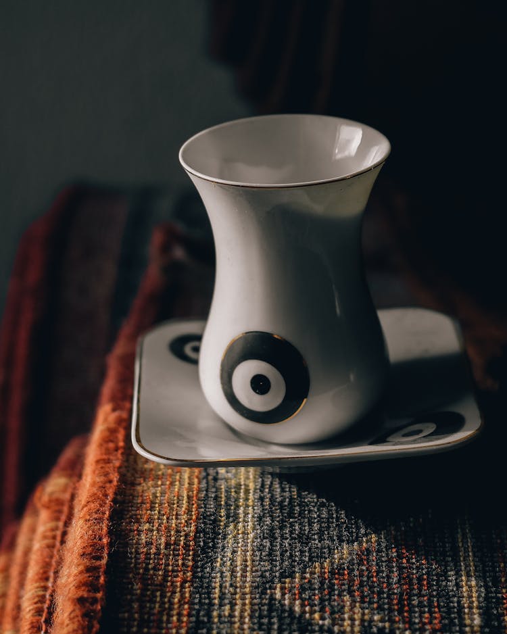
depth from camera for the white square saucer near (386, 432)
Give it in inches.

Around 12.3 inches.

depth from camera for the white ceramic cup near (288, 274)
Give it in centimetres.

Depth: 29.7 centimetres.

